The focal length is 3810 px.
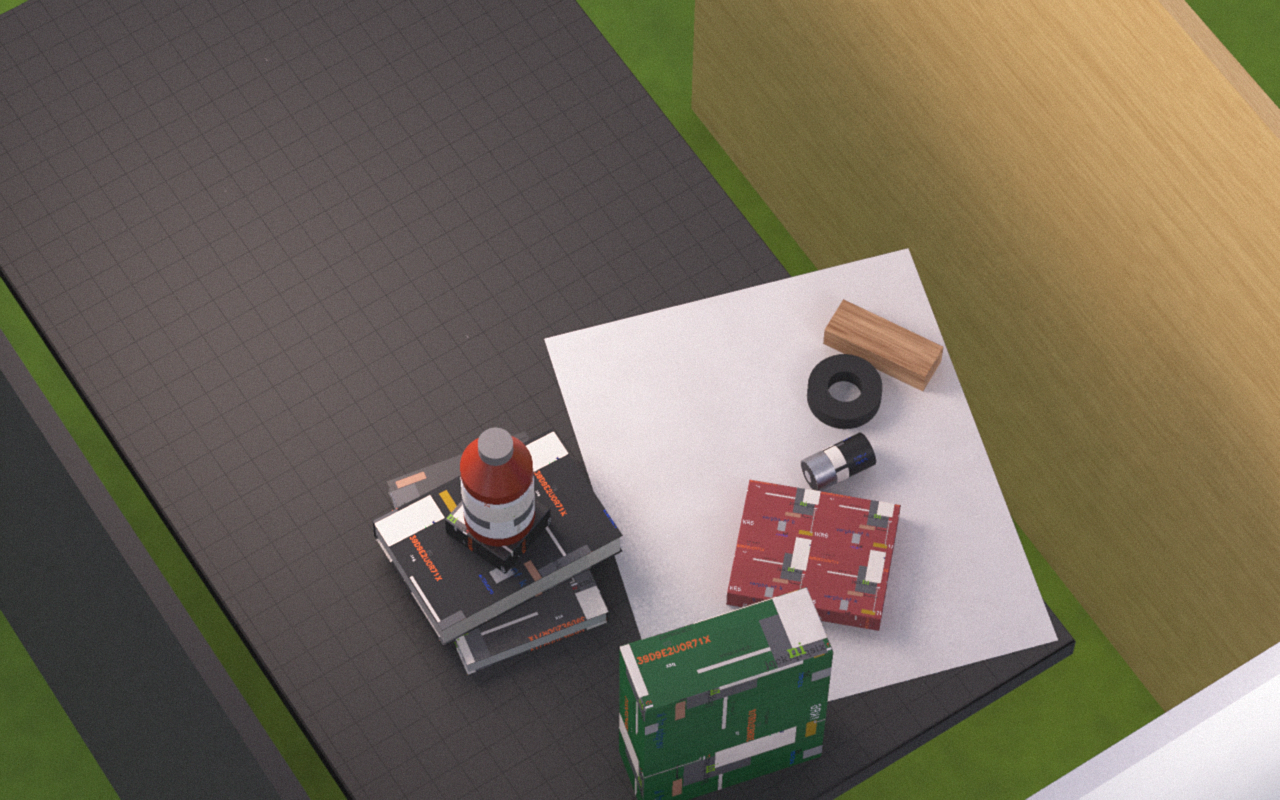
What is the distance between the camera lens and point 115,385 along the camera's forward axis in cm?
350.5

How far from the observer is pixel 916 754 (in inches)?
168.03

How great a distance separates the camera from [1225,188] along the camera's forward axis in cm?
350.6

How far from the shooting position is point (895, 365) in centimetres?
349.4

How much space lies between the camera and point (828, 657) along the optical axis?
3148 millimetres

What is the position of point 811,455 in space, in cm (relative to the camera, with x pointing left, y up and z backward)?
(-15.5, -5.0, -344.5)

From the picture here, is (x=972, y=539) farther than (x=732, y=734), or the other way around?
(x=972, y=539)

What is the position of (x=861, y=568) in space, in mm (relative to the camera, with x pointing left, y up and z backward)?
(-197, -150, -3392)

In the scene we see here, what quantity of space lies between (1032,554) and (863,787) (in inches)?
14.00

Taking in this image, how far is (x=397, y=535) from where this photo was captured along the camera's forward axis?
337.3cm

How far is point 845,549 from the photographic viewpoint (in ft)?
11.158

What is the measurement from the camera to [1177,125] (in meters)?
3.529

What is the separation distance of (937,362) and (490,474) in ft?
1.599

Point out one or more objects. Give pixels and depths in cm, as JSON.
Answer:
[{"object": "battery", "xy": [838, 462], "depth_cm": 343.5}, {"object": "box", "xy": [815, 551], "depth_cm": 340.0}]

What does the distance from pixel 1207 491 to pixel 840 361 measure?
56.6cm

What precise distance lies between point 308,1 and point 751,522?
72.1 centimetres

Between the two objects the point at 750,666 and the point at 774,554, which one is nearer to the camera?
the point at 750,666
